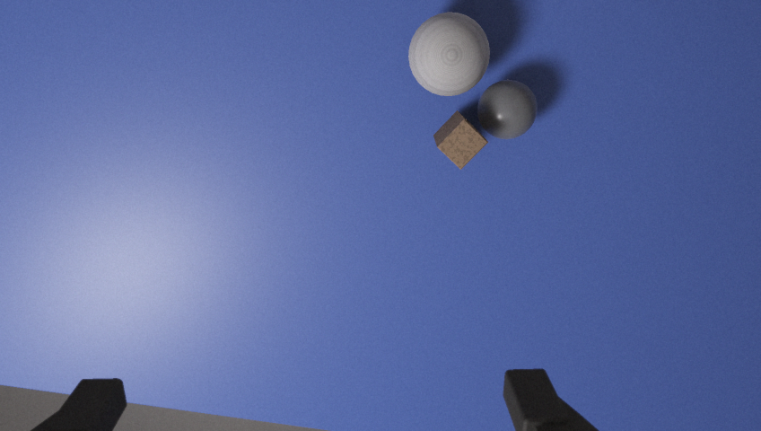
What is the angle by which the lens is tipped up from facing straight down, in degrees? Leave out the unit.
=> 16
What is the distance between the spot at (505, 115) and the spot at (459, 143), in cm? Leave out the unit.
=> 4
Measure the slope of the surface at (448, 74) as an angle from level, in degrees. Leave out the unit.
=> 26
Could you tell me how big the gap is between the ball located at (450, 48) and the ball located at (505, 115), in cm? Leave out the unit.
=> 1
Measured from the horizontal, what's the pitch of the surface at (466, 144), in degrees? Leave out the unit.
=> 0
